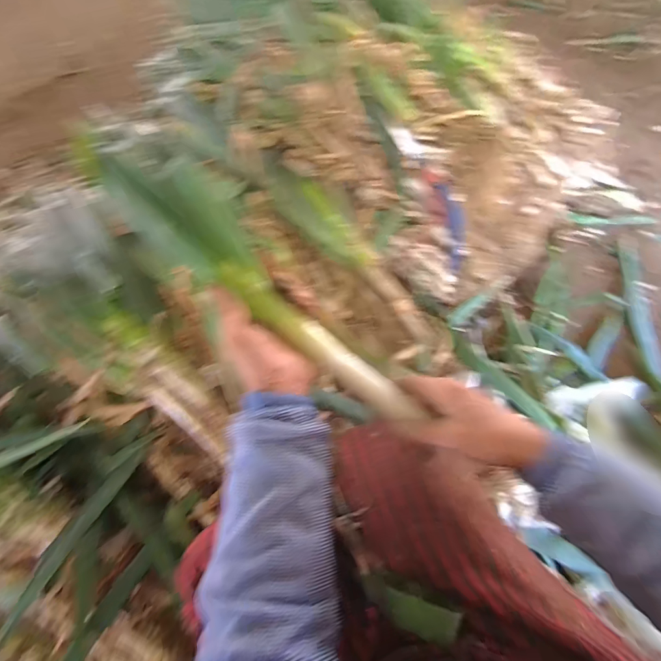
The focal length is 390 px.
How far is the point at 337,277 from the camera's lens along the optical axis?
0.732 meters

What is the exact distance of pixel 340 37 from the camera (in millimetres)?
758

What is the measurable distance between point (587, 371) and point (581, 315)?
21.0 centimetres

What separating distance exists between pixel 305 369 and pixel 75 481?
58.2cm

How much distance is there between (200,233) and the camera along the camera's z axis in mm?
408

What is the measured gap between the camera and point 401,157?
2.455 feet

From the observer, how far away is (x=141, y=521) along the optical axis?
0.616 meters

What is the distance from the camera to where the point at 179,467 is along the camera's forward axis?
64.7 centimetres

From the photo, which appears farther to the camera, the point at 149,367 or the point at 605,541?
the point at 149,367

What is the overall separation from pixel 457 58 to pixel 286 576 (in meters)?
1.072

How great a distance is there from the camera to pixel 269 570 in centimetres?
32.1

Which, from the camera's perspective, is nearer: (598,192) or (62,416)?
(62,416)

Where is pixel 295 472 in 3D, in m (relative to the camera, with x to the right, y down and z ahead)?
(-0.032, 0.128, 0.348)

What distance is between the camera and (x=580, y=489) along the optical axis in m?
0.335

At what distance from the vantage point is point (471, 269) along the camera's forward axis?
0.816 metres

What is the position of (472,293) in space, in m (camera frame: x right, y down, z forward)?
(0.305, -0.081, 0.833)

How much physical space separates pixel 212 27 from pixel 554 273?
1.003m

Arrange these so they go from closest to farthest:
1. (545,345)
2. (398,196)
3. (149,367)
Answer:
(149,367)
(398,196)
(545,345)

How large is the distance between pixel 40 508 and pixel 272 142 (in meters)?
0.725

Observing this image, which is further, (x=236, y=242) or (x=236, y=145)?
(x=236, y=145)

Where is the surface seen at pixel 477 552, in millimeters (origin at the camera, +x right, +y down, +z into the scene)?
(148, 222, 387)

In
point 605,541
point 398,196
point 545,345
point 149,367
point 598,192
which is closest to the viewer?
point 605,541

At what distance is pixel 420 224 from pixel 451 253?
0.088 m
